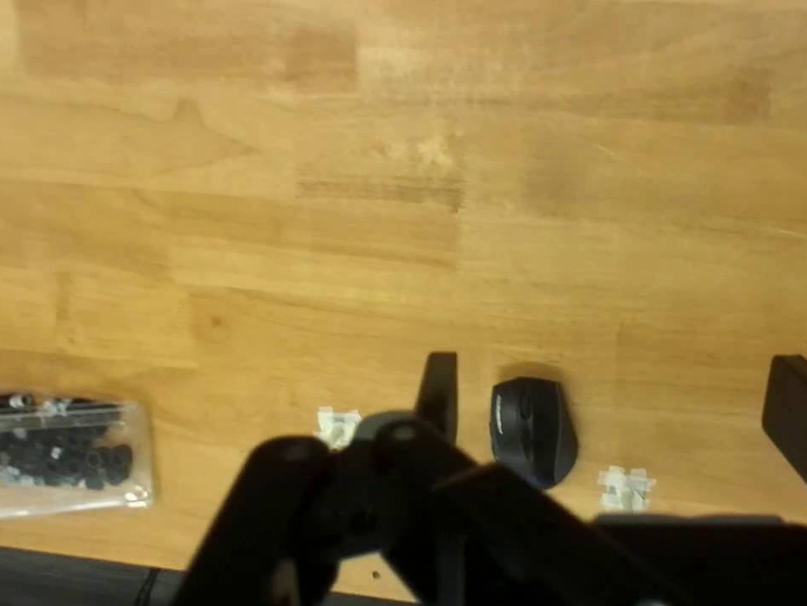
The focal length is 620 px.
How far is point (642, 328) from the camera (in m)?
0.49
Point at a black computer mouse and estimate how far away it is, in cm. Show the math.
Pixel: (533, 435)
Endpoints: (491, 445), (570, 421)
Size in pixels = sqrt((570 - 491)**2 + (445 - 421)**2) = 83 px
Actual size ~ 6.7 cm
Distance from the camera = focal length * actual size / size in pixels = 620 * 6.7 / 83 = 50.0 cm
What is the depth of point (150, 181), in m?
0.51
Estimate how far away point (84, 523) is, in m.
0.62
